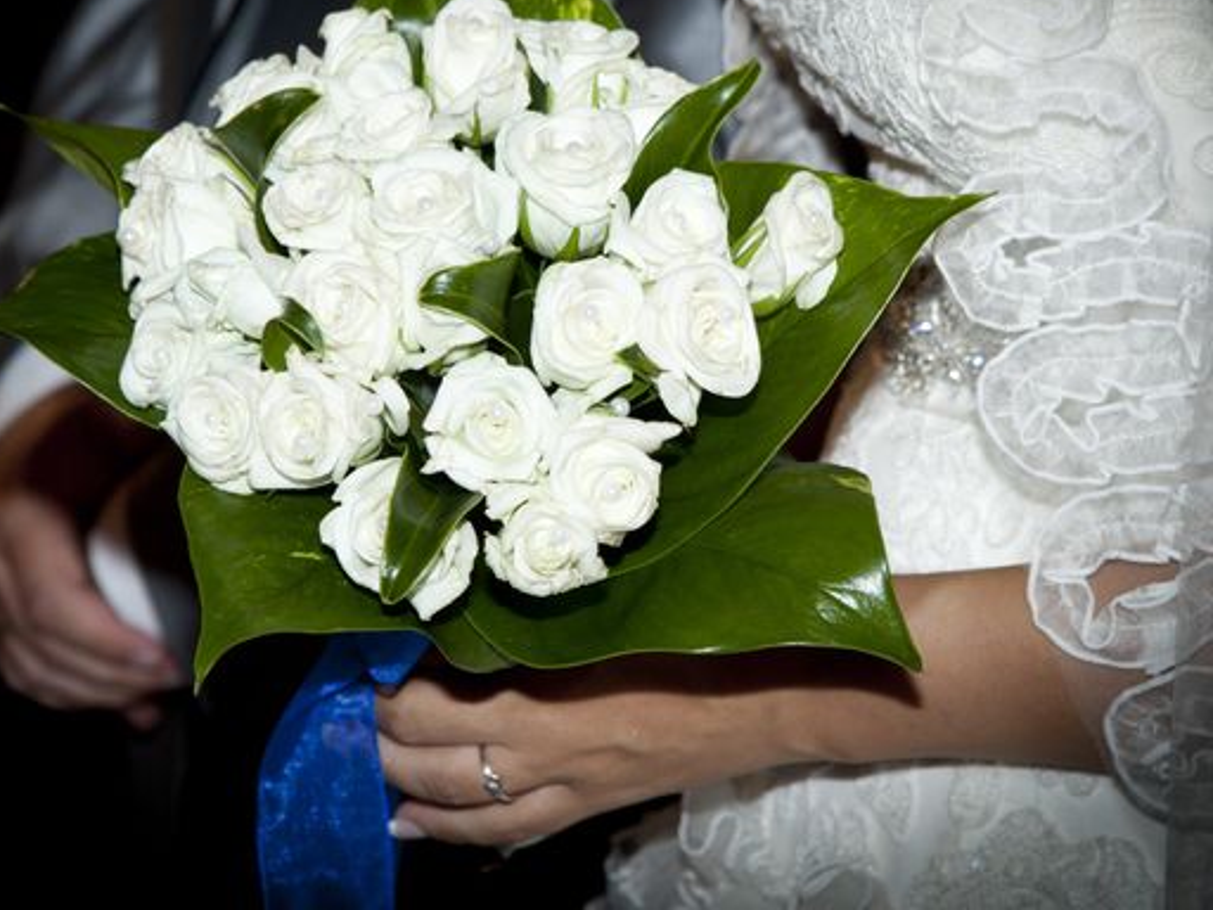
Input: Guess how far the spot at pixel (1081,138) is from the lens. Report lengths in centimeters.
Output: 92.1
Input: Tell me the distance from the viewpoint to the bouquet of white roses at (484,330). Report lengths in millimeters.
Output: 836
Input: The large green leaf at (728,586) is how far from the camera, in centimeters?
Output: 85.4
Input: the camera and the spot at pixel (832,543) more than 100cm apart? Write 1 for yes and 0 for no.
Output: 0
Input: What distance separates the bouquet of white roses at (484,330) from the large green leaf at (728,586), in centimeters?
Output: 12.6
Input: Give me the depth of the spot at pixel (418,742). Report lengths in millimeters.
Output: 990
